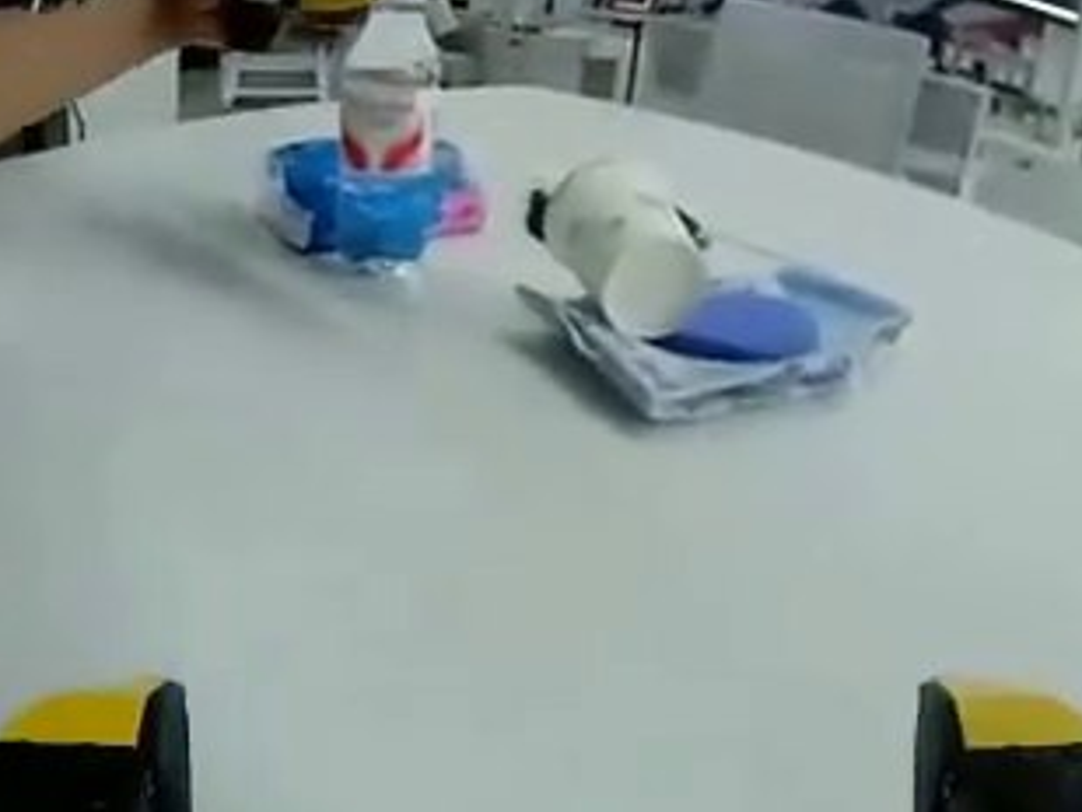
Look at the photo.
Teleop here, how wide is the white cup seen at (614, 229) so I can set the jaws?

2.3 in.

